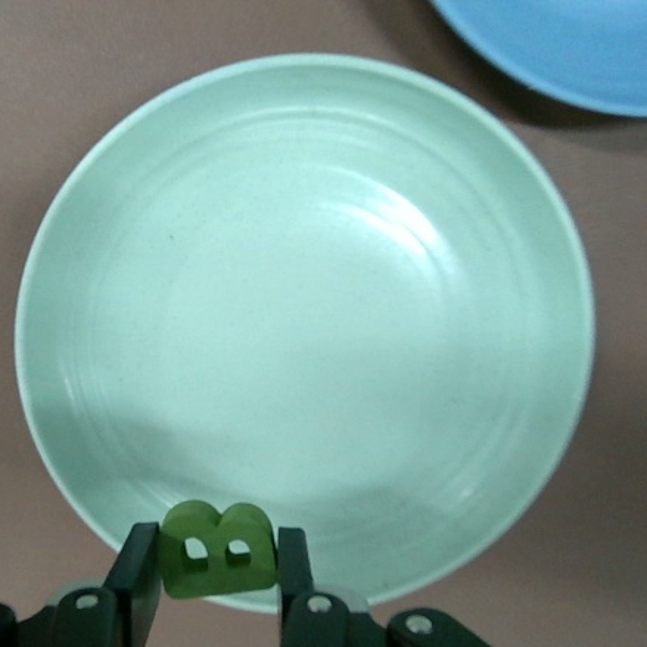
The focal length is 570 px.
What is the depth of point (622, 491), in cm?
23.8
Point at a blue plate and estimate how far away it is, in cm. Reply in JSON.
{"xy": [624, 58], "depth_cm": 18.6}
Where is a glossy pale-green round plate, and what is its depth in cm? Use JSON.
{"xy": [305, 301], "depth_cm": 21.3}
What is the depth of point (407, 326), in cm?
21.5
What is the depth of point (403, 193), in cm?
20.2
